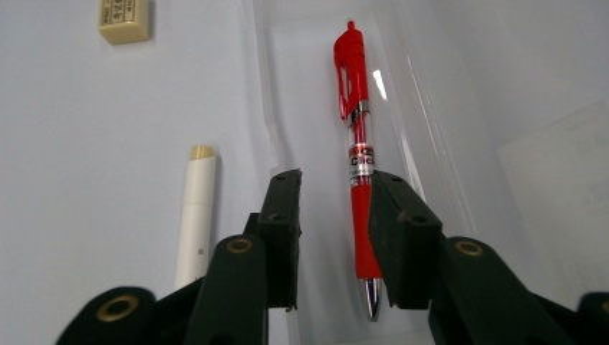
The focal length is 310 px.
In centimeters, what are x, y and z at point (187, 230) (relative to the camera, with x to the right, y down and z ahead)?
(-5.0, 2.5, 13.2)

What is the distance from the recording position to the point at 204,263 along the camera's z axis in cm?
13.1

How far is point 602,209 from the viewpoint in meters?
0.085

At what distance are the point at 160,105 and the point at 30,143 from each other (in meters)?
0.068

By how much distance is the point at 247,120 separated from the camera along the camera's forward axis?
161mm

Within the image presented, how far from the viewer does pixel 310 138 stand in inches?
6.16

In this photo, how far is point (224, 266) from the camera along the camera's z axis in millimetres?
62

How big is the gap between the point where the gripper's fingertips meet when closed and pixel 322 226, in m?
0.034

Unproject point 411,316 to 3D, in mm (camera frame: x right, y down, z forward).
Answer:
(44, 60, 128)

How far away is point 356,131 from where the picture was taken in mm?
146

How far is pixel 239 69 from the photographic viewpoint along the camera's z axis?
171 millimetres

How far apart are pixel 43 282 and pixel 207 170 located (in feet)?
0.284

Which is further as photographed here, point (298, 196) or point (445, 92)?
point (445, 92)

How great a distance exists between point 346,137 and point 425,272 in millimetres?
94

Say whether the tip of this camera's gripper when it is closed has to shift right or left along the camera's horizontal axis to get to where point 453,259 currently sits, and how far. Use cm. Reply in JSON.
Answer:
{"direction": "right", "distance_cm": 2.1}

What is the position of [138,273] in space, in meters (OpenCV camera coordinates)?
(-0.073, 0.045, 0.137)

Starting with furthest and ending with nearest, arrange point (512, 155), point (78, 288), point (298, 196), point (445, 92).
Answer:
1. point (445, 92)
2. point (78, 288)
3. point (512, 155)
4. point (298, 196)

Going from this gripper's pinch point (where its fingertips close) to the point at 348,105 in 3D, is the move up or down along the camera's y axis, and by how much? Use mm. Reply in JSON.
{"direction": "up", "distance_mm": 39}

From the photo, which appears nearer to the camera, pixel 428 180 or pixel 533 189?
pixel 533 189

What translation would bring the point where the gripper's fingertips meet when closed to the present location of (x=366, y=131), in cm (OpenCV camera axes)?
(2.0, -2.6, 3.3)

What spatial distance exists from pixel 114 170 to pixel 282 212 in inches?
4.65

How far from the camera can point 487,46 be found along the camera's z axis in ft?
0.568

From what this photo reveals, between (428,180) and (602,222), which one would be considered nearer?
(602,222)

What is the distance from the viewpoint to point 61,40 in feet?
0.595

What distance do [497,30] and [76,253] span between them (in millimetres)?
247

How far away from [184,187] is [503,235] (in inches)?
5.69

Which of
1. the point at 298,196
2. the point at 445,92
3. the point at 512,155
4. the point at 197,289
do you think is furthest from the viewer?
the point at 445,92
